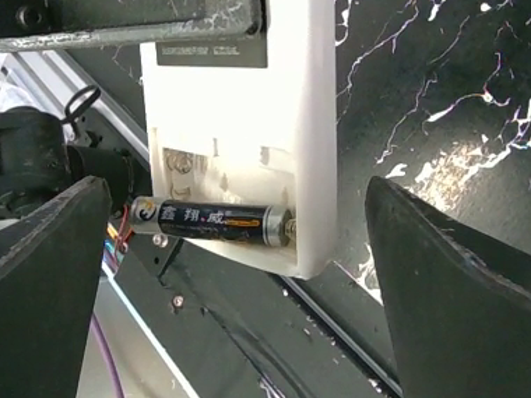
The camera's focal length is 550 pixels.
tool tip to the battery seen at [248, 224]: 21 mm
